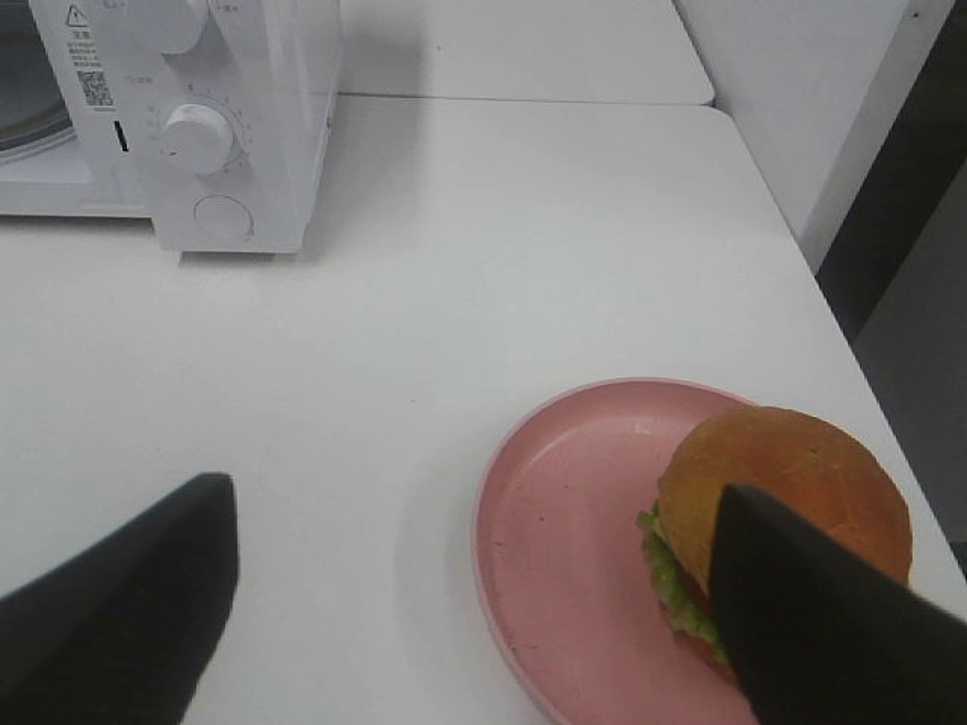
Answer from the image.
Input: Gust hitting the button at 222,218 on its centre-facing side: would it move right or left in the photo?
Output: Left.
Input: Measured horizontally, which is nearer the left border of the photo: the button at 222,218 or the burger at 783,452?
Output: The button.
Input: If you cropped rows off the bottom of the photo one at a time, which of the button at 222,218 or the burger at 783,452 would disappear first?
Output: The burger.
